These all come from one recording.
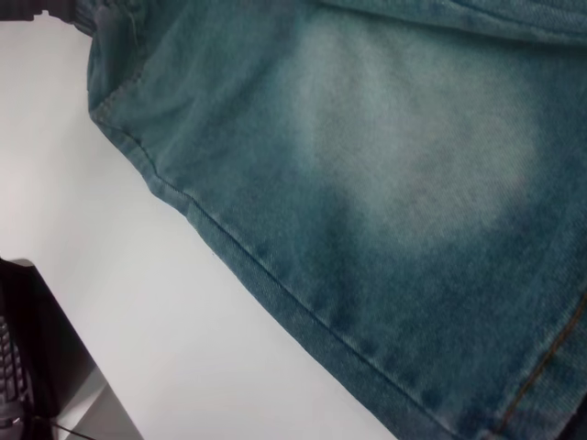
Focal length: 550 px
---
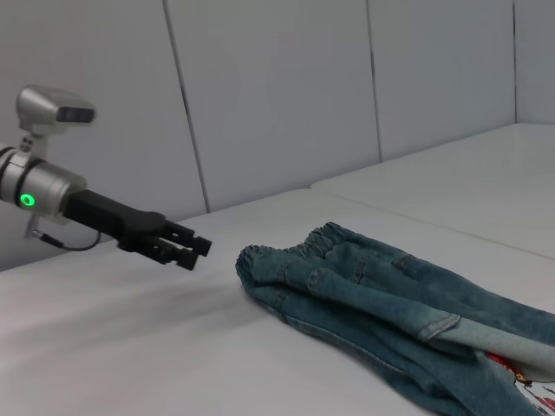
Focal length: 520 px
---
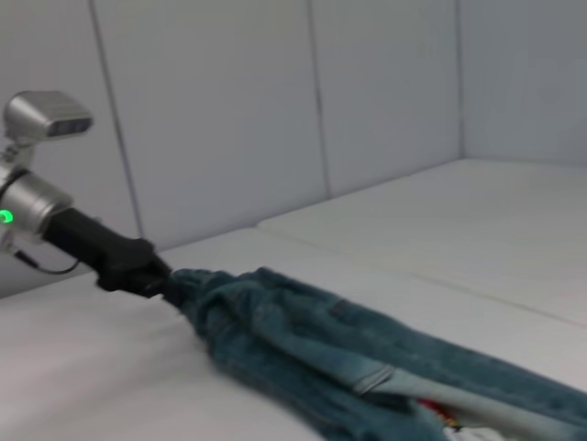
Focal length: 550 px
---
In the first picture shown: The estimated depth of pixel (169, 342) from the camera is 0.326 m.
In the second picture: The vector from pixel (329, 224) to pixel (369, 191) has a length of 0.276 m.
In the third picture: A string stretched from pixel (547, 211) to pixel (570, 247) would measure 0.164 m.
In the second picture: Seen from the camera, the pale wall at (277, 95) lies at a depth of 0.951 m.
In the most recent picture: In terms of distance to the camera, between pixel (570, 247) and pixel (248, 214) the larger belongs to pixel (248, 214).
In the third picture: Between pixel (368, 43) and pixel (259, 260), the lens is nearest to pixel (259, 260).
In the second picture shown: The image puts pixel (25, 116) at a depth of 0.519 m.
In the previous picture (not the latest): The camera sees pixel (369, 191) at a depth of 0.916 m.
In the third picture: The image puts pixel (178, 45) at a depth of 0.889 m.
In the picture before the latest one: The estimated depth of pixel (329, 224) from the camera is 0.660 m.
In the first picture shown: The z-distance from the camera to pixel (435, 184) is 0.256 m.
